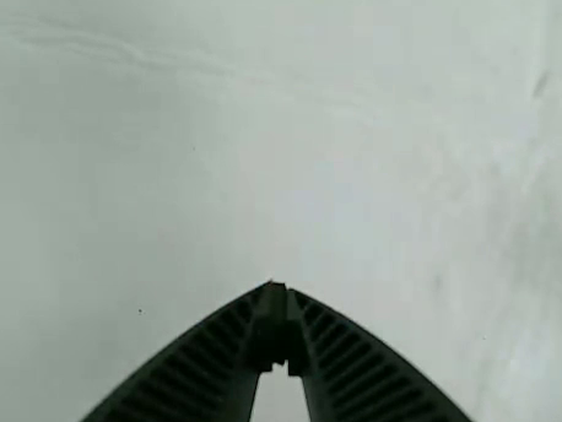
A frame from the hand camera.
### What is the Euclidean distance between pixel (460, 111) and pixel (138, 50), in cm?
The distance is about 14.6 centimeters.

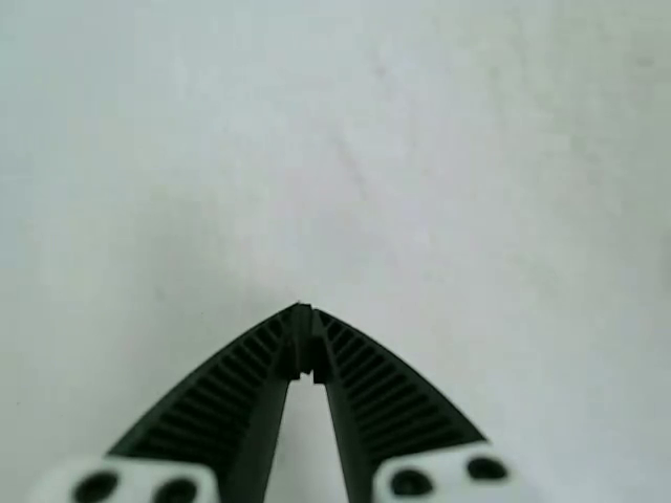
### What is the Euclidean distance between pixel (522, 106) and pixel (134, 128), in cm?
The distance is about 17.5 centimeters.

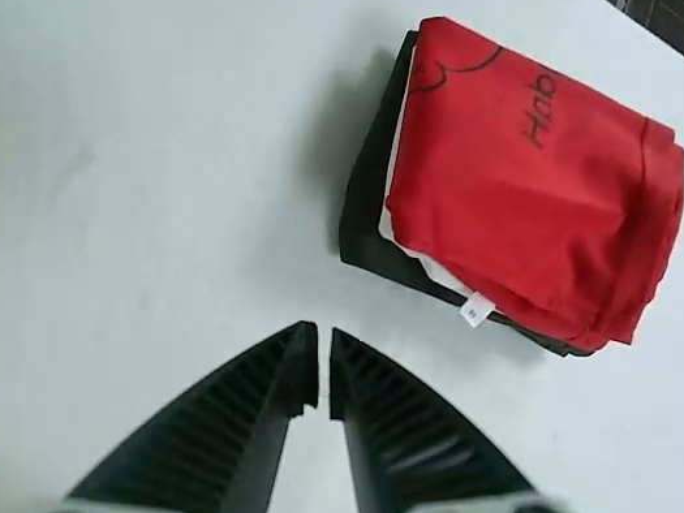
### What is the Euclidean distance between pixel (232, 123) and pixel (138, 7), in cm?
The distance is about 8.1 centimeters.

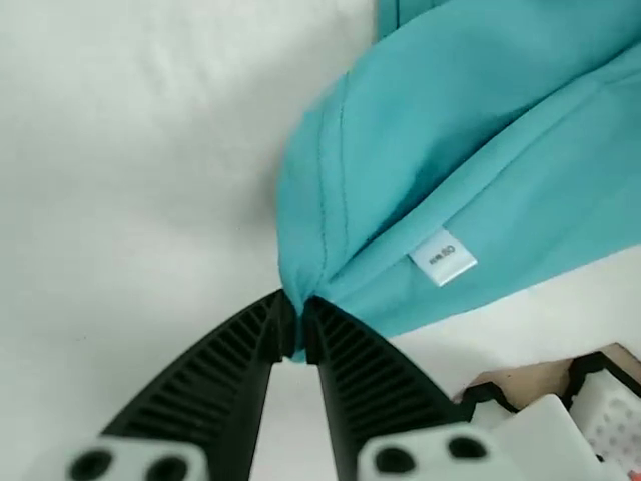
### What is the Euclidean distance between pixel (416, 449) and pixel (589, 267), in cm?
The distance is about 16.5 centimeters.

